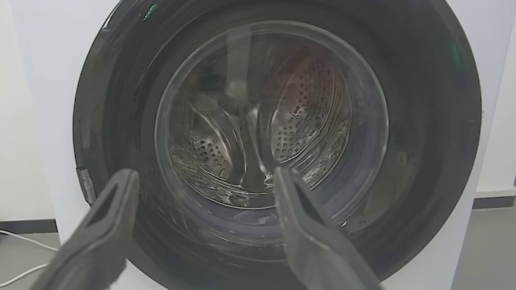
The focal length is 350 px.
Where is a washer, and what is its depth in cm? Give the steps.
Location: (245, 45)
Opposite edges: (42, 148), (483, 148)
Size in pixels = 483 - 42 = 441 px
Real size ≈ 55.3 cm
Distance from the camera = focal length · real size / size in pixels = 350 · 55.3 / 441 = 43.9 cm
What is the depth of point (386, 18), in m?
0.377
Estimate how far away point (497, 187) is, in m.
1.153
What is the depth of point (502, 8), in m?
0.407
